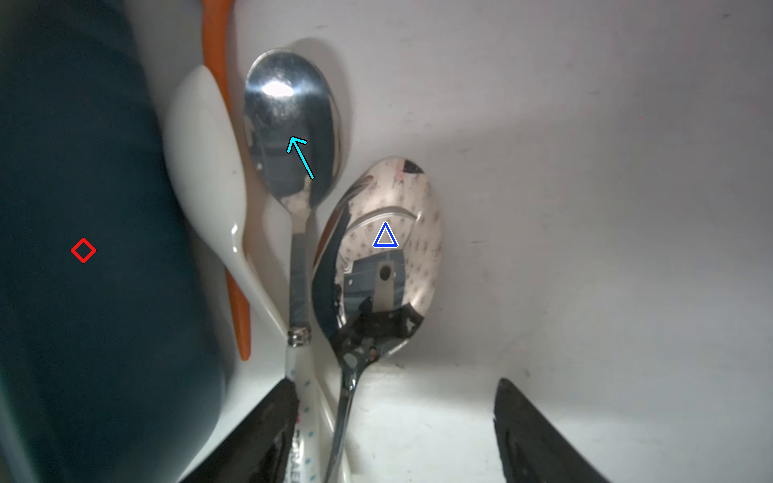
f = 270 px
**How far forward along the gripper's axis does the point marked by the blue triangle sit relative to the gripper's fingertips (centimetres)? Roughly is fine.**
2 cm

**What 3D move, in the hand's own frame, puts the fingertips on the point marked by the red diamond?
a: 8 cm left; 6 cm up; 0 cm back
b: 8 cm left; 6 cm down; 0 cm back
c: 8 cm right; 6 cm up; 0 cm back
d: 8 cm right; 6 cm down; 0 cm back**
a

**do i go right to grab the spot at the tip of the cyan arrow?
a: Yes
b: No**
b

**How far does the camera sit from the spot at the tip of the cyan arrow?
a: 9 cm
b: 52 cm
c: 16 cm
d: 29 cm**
a

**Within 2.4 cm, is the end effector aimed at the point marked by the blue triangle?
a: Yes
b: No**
b

